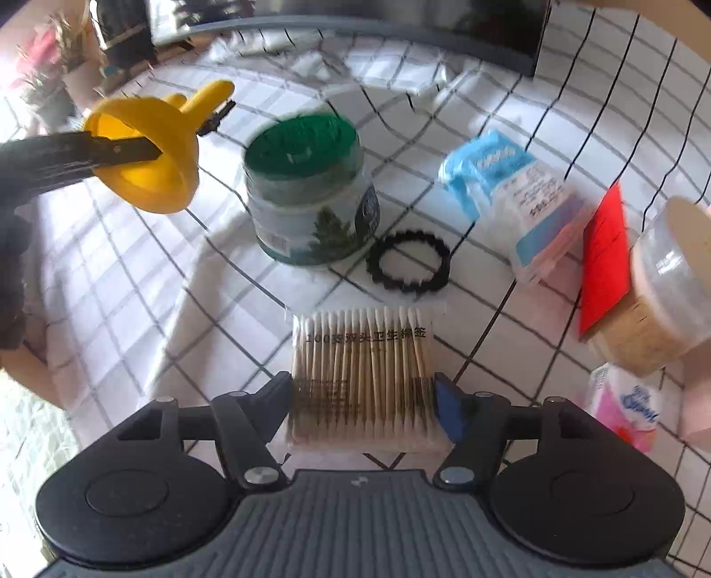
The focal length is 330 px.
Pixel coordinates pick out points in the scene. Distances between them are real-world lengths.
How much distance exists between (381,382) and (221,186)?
0.218 meters

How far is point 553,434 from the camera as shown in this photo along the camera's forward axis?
0.065 meters

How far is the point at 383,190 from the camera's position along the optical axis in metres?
0.250

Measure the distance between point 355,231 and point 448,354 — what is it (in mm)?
88

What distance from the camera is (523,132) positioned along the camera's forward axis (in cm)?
26.2

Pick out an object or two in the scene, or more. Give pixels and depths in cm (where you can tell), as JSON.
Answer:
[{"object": "black scalloped hair tie", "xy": [409, 260]}, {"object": "green-lidded jar", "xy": [311, 195], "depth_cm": 16.2}, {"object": "pink tissue pack", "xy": [627, 409], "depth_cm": 13.0}, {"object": "clear tape roll", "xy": [667, 284]}]

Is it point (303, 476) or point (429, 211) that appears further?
point (429, 211)

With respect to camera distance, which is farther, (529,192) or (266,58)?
(266,58)

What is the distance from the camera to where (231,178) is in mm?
247

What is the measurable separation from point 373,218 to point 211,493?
0.178 metres

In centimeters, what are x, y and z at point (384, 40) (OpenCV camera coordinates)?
(2.8, -32.5, 31.9)

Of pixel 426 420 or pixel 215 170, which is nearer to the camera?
pixel 426 420

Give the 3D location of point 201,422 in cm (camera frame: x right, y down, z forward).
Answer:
(-4.3, 3.2, 7.8)

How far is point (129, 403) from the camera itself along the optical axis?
178 millimetres

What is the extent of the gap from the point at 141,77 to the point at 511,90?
72.6 centimetres

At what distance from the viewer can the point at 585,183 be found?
249 mm

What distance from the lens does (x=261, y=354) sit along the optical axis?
19.1cm

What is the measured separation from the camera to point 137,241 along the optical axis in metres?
0.247
